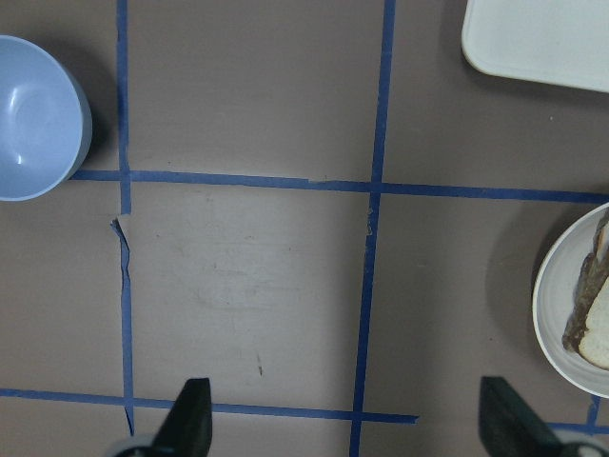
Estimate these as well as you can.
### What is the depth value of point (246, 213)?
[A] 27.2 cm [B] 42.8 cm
B

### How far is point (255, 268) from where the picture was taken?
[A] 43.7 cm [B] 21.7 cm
A

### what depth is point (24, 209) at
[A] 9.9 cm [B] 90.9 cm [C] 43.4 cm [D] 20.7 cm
C

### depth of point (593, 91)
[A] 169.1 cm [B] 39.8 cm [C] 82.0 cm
B

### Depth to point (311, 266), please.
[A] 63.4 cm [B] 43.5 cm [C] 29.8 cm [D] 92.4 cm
B

